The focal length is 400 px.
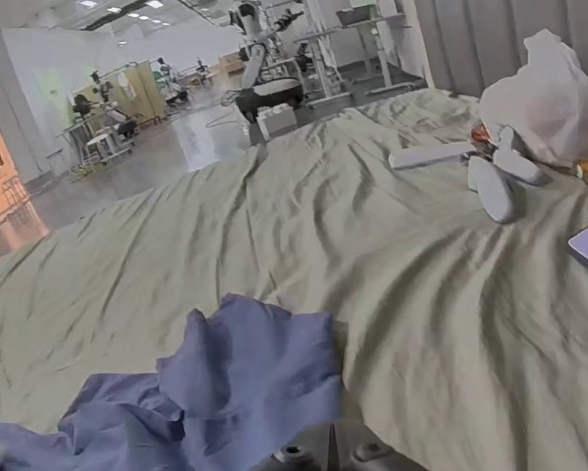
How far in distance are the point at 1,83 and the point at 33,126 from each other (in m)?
1.00

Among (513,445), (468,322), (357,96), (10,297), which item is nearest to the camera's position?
(513,445)

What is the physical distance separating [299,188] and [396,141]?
23.1 centimetres

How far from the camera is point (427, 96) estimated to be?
1.06 m

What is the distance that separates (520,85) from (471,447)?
1.728 feet

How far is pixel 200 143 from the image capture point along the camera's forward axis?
4448mm

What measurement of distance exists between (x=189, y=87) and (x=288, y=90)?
3469 millimetres

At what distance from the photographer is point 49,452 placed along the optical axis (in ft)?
1.13

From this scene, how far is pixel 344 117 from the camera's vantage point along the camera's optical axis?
1131 millimetres

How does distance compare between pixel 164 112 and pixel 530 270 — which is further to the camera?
pixel 164 112

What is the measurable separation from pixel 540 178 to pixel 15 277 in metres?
1.19

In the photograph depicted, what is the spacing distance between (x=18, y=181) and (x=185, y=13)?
419.6 cm

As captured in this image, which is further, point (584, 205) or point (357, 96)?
point (357, 96)

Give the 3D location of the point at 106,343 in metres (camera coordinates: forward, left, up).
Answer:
(0.503, 0.258, -0.143)

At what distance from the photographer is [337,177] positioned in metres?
0.74

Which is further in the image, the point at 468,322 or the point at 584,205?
the point at 584,205

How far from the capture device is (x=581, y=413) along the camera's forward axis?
0.22 m

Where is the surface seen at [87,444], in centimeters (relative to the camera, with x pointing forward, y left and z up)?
(34.0, 21.3, -20.5)

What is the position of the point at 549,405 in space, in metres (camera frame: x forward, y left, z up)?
(0.237, -0.184, -0.125)

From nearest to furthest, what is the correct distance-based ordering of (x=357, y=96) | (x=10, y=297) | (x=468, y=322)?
(x=468, y=322), (x=10, y=297), (x=357, y=96)

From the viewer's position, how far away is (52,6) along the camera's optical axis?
5.99m

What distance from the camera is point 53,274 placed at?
819 millimetres

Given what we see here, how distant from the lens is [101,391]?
416mm
